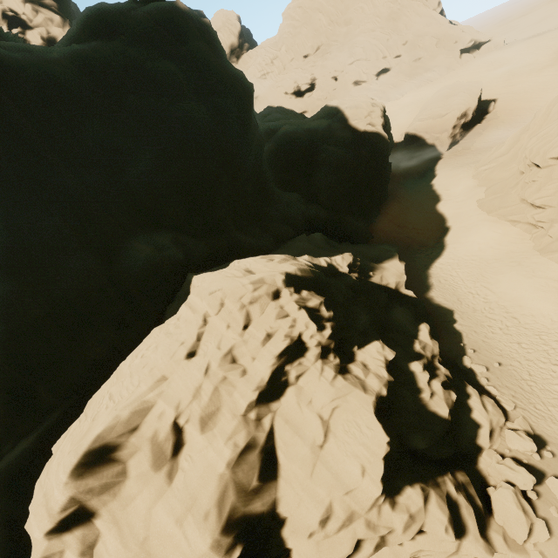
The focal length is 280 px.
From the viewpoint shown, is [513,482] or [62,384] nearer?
[513,482]

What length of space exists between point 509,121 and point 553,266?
1086 inches

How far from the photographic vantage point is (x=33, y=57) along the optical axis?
19.2 m

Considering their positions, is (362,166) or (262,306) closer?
(262,306)

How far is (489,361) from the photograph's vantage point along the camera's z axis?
54.4 feet

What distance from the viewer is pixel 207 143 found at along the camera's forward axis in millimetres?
20688

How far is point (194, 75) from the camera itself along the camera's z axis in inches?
837

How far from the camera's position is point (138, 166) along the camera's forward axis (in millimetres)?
20031

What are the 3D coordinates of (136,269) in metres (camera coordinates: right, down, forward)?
(-8.94, -0.57, 17.50)

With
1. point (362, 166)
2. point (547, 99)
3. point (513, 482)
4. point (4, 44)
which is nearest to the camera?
point (513, 482)

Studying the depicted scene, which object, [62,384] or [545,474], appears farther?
[62,384]

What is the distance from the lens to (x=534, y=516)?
34.3ft

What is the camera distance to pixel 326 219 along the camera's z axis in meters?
29.7

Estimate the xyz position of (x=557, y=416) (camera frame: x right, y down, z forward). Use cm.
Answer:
(1347, 664, 1349)

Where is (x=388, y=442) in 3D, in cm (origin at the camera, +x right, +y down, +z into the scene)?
(371, 555, 947)

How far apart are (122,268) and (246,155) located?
531 inches

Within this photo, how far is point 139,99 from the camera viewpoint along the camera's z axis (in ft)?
64.4

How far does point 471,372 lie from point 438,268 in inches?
434

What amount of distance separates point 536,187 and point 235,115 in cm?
2289

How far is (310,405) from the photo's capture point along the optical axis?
34.3 feet

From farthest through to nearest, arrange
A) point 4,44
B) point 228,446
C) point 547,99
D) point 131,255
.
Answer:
point 547,99, point 4,44, point 131,255, point 228,446

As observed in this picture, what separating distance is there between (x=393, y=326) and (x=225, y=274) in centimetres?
1035

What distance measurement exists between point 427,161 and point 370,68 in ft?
106
